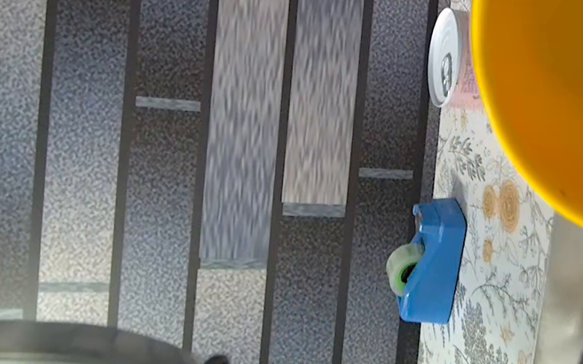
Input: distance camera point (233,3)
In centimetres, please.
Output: 61.1 cm
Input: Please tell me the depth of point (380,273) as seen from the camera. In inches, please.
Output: 26.9 in
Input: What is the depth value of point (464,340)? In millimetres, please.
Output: 483 mm
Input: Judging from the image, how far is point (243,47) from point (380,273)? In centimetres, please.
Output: 32.4 cm
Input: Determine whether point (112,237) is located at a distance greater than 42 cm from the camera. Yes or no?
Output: Yes
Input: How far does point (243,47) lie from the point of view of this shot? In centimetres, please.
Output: 62.2 cm
